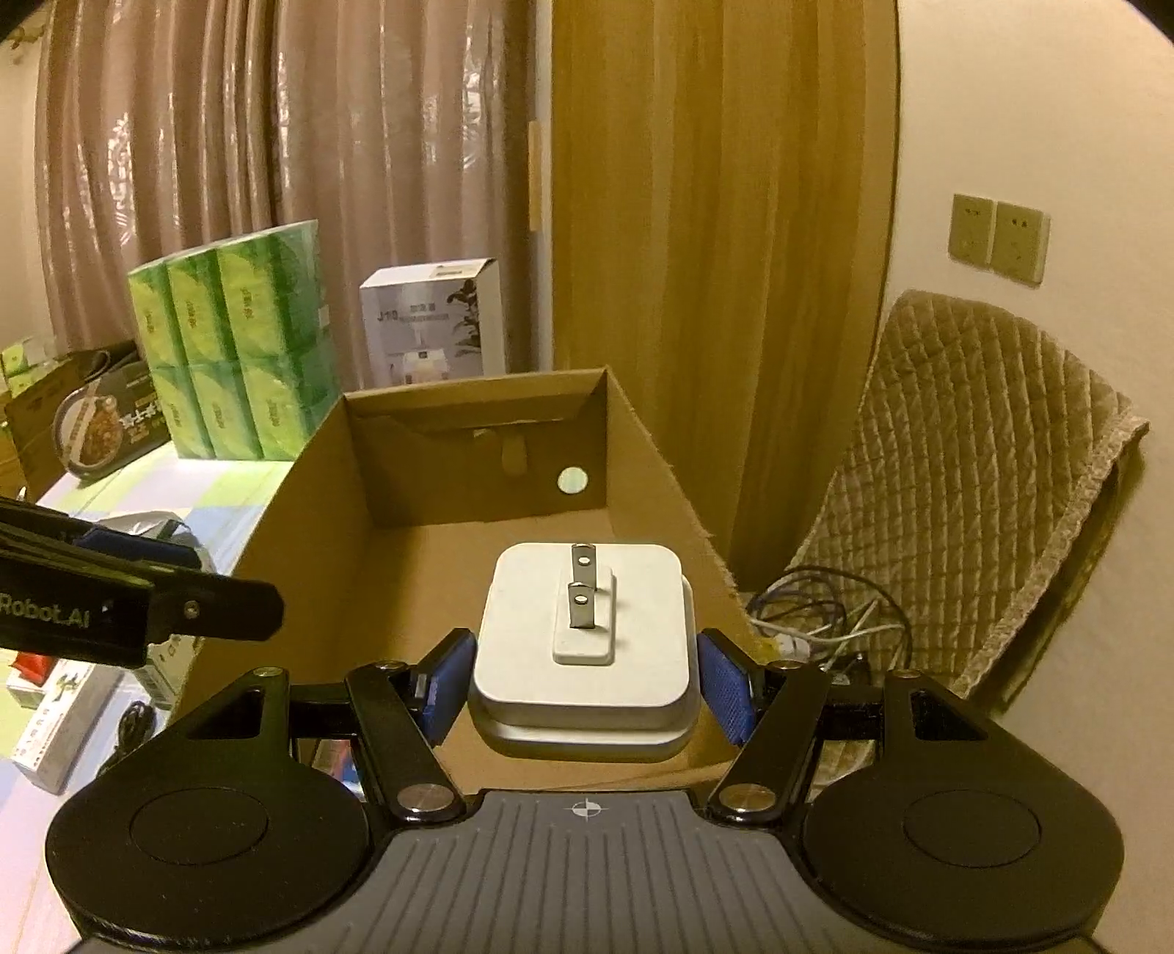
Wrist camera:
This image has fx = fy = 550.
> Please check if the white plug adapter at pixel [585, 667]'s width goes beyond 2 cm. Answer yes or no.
yes
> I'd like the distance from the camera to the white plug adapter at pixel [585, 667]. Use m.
Somewhere near 0.121 m.
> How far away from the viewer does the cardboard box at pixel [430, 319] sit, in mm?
That's 544 mm.
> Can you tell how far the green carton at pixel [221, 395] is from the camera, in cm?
The green carton at pixel [221, 395] sits about 53.0 cm away.
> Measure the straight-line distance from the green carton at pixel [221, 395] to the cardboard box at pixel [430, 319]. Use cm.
Roughly 26.7 cm in a straight line.
